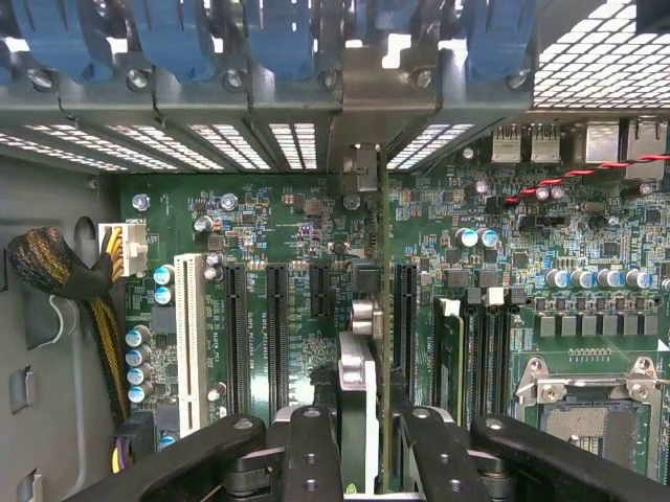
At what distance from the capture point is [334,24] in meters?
0.084

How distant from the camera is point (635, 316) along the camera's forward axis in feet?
0.650

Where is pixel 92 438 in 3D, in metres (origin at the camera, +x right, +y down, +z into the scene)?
(-0.108, 0.082, 0.183)

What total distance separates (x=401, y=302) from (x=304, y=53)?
0.137 meters

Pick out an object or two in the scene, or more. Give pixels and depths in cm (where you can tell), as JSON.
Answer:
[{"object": "processor socket", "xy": [587, 419], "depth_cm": 20.6}, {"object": "green motherboard", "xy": [272, 210], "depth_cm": 19.8}, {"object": "gpu", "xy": [364, 314]}, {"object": "blue latches", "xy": [278, 36], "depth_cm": 7.5}]

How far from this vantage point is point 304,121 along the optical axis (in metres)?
0.101

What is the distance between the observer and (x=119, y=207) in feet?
0.644

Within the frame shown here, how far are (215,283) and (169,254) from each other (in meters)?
0.026

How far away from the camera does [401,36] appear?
8.5 centimetres

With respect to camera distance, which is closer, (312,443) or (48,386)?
(312,443)

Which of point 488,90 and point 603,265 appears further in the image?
point 603,265

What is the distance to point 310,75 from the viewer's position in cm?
8.7

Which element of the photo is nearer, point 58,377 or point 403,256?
point 58,377

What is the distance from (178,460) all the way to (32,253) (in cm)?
8.9

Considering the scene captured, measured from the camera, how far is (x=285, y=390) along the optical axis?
0.664 ft

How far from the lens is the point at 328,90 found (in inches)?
3.52

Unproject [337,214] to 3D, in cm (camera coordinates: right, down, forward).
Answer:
(0.2, -2.0, 19.9)

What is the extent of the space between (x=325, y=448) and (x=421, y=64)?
8.6 centimetres
